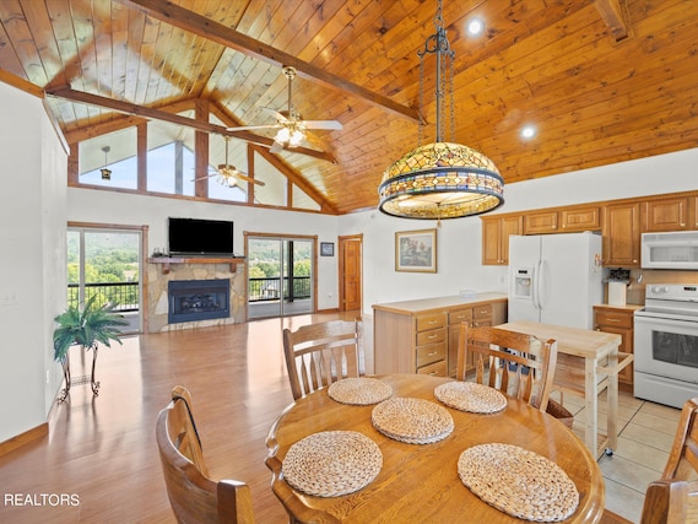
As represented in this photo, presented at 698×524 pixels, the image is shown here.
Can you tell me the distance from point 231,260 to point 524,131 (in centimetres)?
579

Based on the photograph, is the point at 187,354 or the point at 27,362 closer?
the point at 27,362

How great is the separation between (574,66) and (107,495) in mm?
5069

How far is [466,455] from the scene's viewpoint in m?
1.01

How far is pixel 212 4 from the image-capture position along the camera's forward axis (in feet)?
12.0

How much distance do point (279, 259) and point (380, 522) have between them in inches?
291

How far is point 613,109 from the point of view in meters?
3.32

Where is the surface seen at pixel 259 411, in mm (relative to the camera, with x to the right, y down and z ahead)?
(-816, 1380, 3009)

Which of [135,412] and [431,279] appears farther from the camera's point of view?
[431,279]

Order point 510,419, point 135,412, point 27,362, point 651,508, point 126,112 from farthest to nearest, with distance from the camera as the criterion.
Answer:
point 126,112 → point 135,412 → point 27,362 → point 510,419 → point 651,508

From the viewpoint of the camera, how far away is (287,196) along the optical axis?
25.9 feet

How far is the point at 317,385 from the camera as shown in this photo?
72.8 inches

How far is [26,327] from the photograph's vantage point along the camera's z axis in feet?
8.41

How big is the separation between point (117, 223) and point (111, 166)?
1.05 meters

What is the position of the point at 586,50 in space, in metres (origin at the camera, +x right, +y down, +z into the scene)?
(2.24, -1.98, 2.92)

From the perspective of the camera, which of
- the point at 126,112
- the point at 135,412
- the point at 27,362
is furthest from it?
the point at 126,112

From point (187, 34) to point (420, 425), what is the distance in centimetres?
498

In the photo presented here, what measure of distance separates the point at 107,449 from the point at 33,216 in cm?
187

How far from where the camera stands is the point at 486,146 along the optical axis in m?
4.56

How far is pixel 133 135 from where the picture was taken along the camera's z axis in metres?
6.15

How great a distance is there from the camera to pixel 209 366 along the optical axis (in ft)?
14.1

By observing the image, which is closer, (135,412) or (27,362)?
(27,362)

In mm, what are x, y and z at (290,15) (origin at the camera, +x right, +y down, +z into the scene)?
(-659, -2806, 3697)
